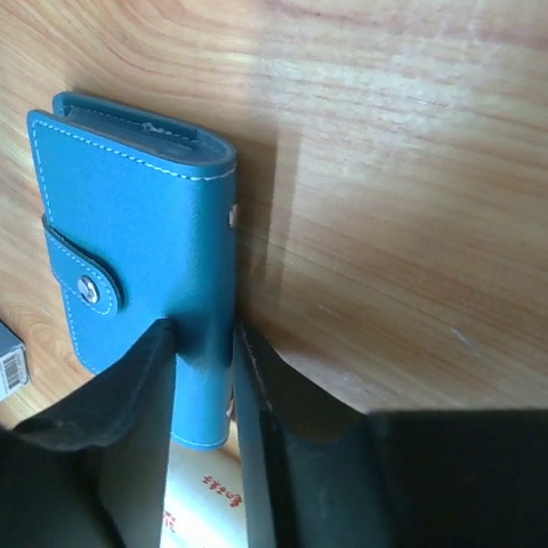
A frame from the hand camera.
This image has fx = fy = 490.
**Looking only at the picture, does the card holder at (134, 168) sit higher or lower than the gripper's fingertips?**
higher

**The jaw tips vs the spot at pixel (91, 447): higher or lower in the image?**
higher

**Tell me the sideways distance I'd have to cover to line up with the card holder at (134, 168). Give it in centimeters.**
1.3 left

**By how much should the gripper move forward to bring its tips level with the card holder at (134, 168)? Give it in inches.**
0.6

